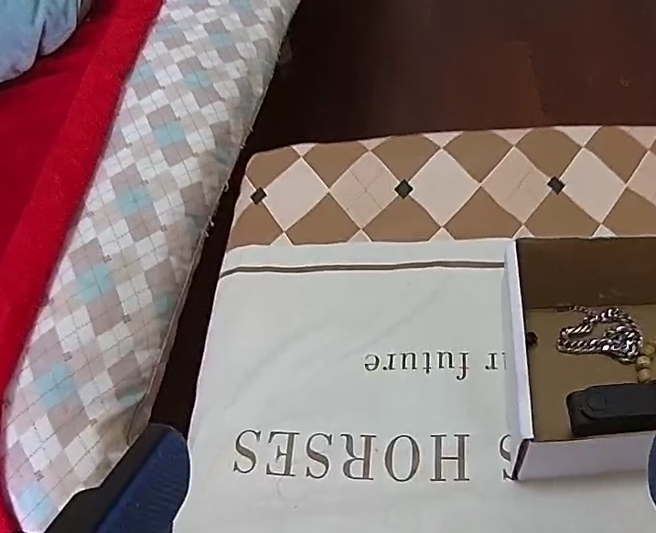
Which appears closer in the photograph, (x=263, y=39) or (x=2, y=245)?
(x=2, y=245)

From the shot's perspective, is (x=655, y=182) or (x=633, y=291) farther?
(x=655, y=182)

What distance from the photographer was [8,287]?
0.390m

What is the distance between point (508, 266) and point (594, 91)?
1.048 metres

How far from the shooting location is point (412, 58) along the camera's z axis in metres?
1.308

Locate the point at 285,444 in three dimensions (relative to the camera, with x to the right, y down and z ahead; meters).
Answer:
(-0.028, 0.108, 0.332)

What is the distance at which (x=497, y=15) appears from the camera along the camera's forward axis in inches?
54.30

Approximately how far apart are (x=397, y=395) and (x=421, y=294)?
75 millimetres

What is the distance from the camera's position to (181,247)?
483 mm

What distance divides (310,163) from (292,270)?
0.112m

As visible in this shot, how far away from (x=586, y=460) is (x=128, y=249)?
1.226 ft

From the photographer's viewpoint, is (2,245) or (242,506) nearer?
(242,506)

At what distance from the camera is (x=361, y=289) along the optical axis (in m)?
0.388

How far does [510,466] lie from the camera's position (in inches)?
11.57

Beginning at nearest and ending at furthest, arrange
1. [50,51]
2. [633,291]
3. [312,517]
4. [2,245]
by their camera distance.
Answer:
1. [312,517]
2. [633,291]
3. [2,245]
4. [50,51]

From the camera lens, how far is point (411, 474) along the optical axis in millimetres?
305

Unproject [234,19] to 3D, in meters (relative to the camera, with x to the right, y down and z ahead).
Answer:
(-0.128, -0.314, 0.668)

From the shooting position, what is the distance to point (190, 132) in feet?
1.771

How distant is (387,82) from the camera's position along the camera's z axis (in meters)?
1.264

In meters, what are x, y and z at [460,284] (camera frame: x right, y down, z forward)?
(0.090, 0.013, 0.374)

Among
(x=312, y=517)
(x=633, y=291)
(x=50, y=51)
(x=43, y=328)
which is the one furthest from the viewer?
(x=50, y=51)

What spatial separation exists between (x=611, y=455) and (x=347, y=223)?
25.6 cm

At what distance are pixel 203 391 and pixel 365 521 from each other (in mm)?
140
